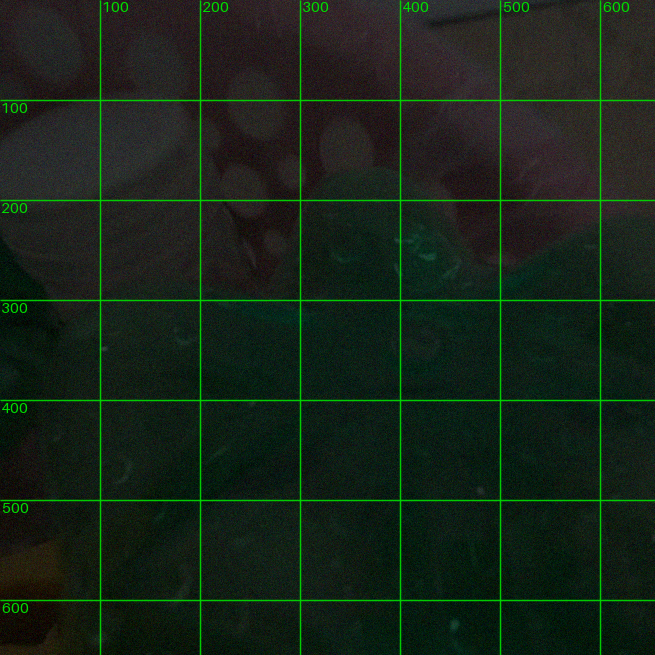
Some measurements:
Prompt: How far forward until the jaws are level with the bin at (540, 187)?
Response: About 2 inches

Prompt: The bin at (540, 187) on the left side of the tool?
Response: Nope

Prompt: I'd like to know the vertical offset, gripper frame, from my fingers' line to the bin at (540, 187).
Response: Up by 1 inch

